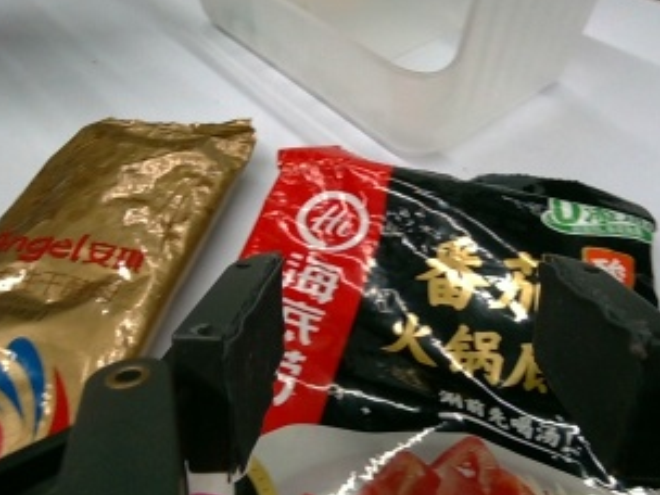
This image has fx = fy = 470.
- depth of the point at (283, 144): 0.25 m
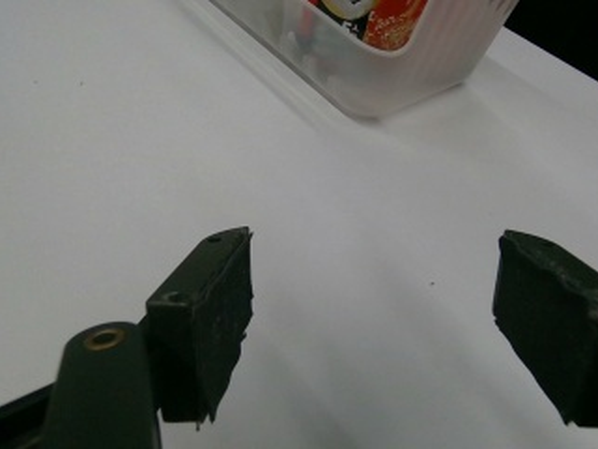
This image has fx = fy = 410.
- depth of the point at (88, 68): 0.25 m
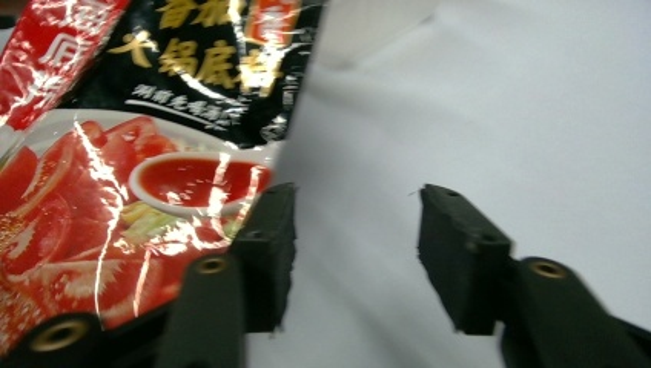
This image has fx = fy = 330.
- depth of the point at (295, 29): 0.14 m
